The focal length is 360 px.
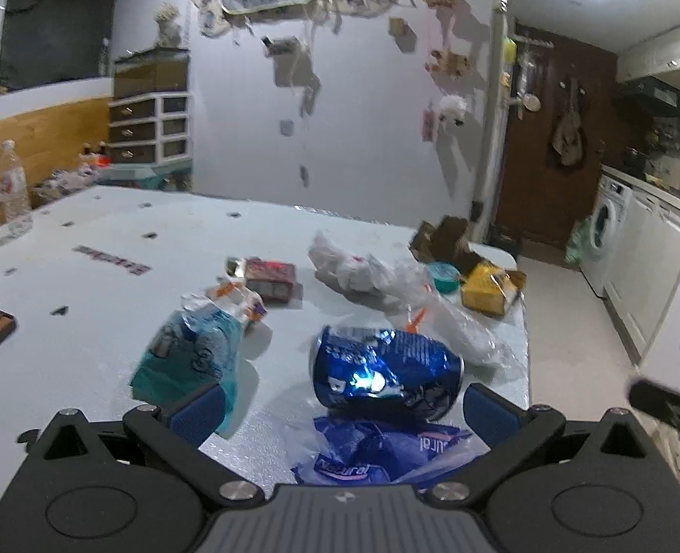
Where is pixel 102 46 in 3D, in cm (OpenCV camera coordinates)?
(-124.5, -124.8, 129.3)

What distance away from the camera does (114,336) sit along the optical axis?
32.9cm

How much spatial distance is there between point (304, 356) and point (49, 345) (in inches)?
11.51

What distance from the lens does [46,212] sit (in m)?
0.743

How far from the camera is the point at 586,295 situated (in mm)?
2149

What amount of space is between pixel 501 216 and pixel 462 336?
10.047 feet

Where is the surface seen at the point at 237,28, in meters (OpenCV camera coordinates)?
(-0.401, -0.980, 1.125)

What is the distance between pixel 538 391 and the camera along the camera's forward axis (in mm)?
1312

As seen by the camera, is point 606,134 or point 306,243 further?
point 606,134

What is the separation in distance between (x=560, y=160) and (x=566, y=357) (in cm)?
193.4

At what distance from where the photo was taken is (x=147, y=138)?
1217 millimetres

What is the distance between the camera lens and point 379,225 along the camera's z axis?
0.677 metres

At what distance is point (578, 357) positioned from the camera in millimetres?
1514

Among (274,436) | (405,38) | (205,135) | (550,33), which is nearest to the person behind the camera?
(274,436)

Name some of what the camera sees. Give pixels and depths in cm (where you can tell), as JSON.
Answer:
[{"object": "teal packet", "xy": [191, 355], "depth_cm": 25.0}, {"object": "crushed blue can", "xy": [384, 375], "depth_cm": 23.0}, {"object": "clear plastic bag", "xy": [393, 282]}, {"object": "dark red packet", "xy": [268, 278], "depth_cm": 40.6}, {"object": "yellow wrapper", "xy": [490, 287], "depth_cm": 40.5}, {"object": "plastic bottle", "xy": [12, 190]}]

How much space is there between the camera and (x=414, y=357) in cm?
24.1

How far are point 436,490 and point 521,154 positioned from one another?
10.695 ft

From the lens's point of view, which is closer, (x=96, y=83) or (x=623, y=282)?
(x=96, y=83)
